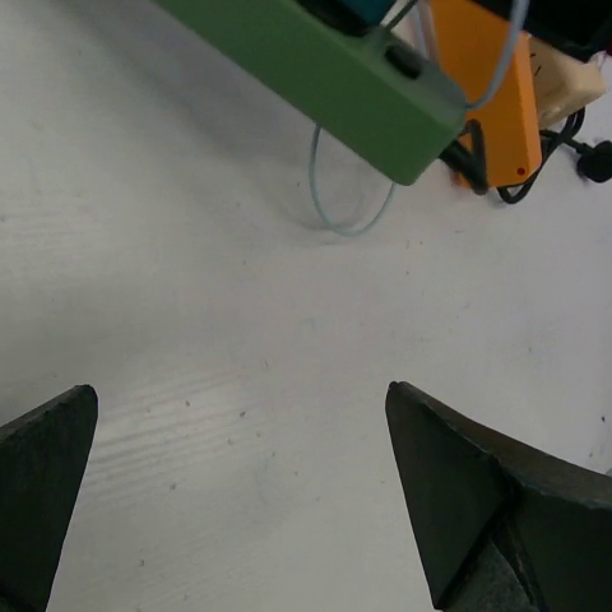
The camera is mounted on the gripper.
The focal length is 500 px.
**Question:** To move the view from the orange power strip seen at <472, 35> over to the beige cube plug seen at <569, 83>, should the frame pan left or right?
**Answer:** right

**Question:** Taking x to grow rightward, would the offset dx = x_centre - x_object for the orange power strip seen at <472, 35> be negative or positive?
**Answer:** negative

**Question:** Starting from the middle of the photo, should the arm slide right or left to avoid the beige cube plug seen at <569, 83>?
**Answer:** left

